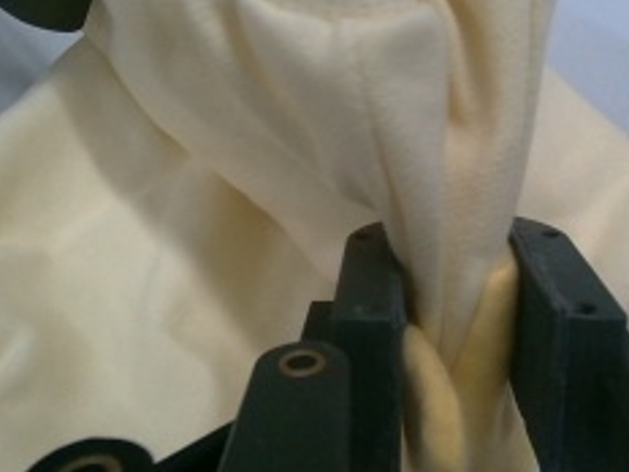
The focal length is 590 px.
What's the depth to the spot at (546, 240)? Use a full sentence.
The distance between the lens and the spot at (546, 240) is 3.5 inches.
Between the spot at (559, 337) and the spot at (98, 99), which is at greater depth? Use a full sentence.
Depth comparison of the spot at (559, 337) and the spot at (98, 99): the farther is the spot at (98, 99).
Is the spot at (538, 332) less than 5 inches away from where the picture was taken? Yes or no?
yes
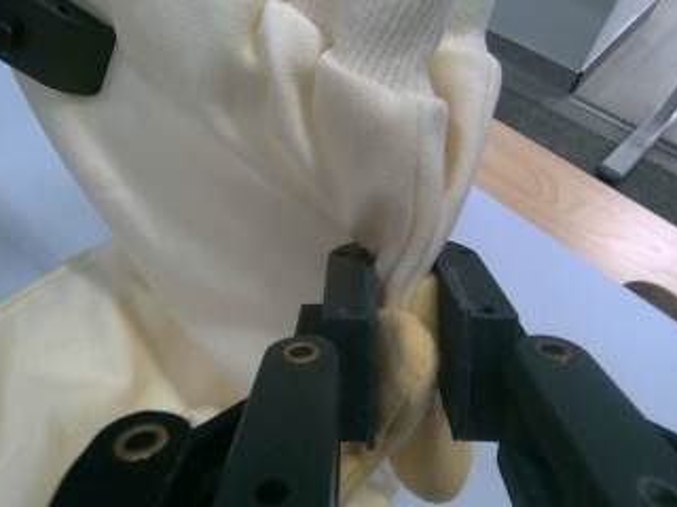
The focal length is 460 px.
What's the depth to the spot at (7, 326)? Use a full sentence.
The distance between the lens and the spot at (7, 326) is 8.2 inches.
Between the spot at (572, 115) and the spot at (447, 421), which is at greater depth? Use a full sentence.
Depth comparison of the spot at (572, 115) and the spot at (447, 421): the farther is the spot at (572, 115).
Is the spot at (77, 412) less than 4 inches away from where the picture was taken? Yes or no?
no
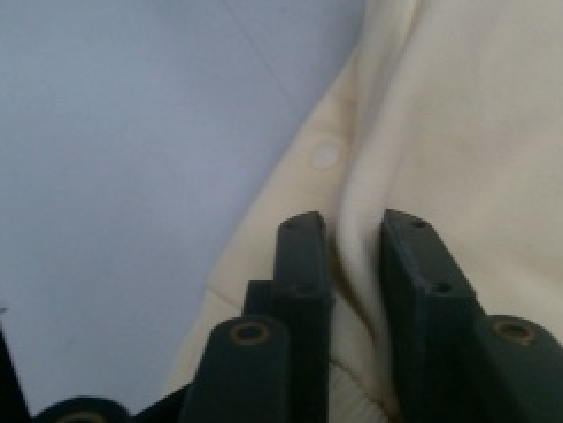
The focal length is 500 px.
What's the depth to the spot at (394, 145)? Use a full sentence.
The distance between the lens and the spot at (394, 145) is 4.9 inches.
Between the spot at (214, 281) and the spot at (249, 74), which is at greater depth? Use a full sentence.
Depth comparison of the spot at (214, 281) and the spot at (249, 74): the farther is the spot at (249, 74).
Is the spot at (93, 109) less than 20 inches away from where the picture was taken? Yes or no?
yes
